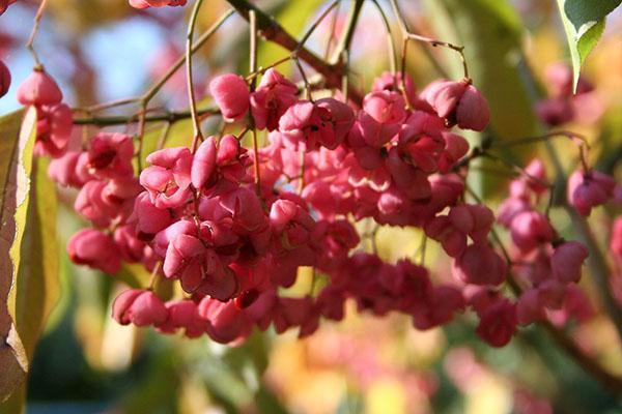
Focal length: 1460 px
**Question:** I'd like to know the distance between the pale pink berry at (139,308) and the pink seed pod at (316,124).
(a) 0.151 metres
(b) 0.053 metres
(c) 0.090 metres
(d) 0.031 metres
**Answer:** (b) 0.053 metres

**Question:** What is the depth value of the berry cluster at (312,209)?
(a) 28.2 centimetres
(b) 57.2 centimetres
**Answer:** (a) 28.2 centimetres

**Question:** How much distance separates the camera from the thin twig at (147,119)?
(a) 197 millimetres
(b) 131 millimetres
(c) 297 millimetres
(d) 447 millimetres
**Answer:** (c) 297 millimetres

